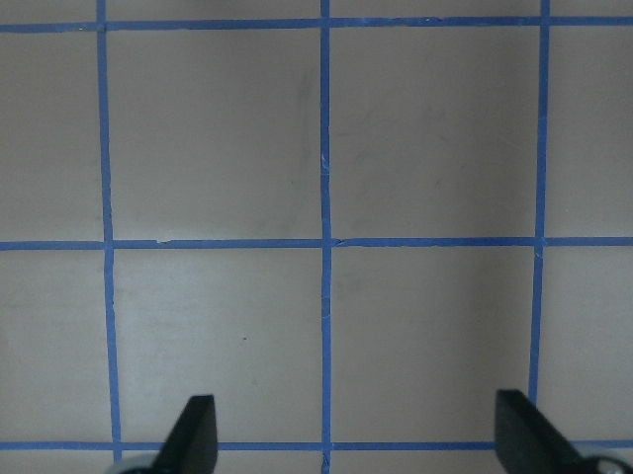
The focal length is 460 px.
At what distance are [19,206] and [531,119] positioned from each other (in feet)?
1.897

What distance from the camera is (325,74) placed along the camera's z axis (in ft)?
1.645

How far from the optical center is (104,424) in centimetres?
53.7

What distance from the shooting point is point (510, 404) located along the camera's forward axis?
0.134 m

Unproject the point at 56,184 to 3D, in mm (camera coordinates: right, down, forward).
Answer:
(-293, -59, 514)

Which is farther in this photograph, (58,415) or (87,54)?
(58,415)

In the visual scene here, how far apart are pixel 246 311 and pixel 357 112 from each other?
10.06 inches

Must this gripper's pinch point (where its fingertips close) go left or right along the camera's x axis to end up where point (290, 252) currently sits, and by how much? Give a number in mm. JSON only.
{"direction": "left", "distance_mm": 44}

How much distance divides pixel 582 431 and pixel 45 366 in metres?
0.628

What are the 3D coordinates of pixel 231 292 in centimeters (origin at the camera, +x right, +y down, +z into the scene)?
(-9.8, 6.3, 52.3)

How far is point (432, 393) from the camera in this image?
0.530 metres

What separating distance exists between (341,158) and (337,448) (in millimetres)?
336

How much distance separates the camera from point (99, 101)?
0.506 meters

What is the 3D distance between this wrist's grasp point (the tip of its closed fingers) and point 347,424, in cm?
40.7

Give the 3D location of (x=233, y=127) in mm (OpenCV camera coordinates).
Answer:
(-93, -121, 507)

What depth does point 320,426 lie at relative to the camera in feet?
1.753

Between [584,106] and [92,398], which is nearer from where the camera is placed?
[584,106]

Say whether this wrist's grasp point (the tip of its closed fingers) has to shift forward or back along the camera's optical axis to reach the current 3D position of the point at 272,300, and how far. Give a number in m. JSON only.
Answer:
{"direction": "forward", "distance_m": 0.363}

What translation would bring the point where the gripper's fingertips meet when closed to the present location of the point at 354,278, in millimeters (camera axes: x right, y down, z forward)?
(29, -10, 360)

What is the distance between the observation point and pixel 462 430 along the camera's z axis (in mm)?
533

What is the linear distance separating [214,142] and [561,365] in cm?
46.8

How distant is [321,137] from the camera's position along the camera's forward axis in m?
0.507

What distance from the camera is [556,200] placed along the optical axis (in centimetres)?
51.0

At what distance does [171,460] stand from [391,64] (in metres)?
0.472
